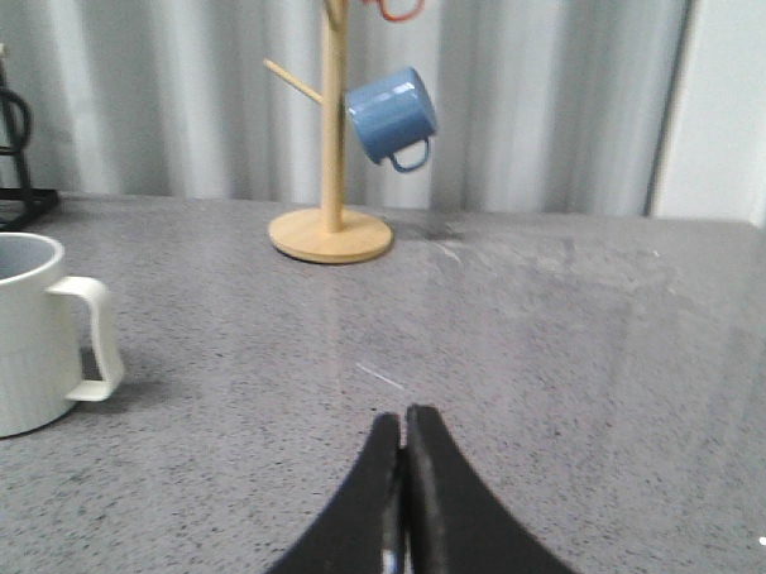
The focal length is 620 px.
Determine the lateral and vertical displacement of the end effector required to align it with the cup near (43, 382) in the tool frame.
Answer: left: 0.198m, down: 0.097m
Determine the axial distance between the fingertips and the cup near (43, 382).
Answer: 0.207m
